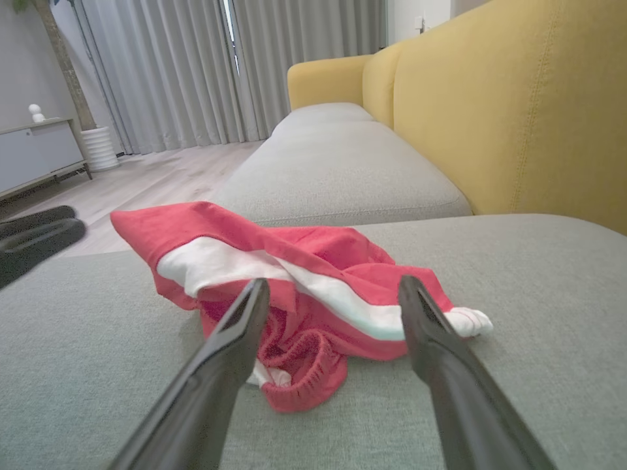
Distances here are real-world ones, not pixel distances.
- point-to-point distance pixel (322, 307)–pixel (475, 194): 0.546 m
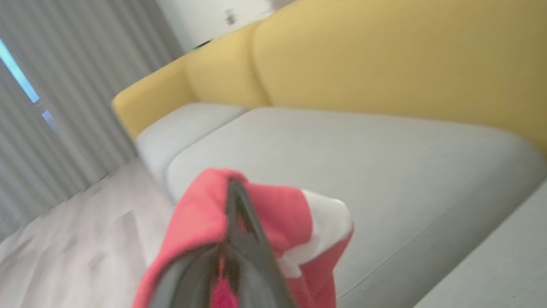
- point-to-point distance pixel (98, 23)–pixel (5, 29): 0.804 m
